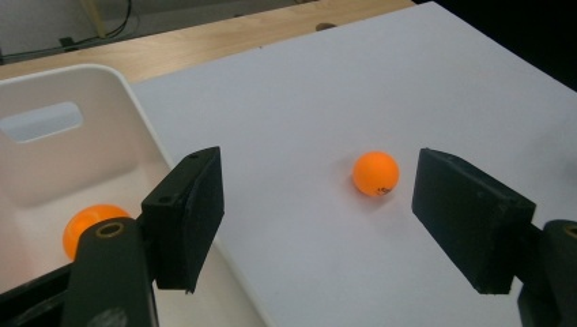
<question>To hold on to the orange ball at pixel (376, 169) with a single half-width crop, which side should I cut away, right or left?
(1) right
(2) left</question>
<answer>2</answer>
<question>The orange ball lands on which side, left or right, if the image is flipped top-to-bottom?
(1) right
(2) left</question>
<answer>1</answer>
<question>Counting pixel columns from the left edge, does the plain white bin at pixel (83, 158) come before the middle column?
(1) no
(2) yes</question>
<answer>2</answer>
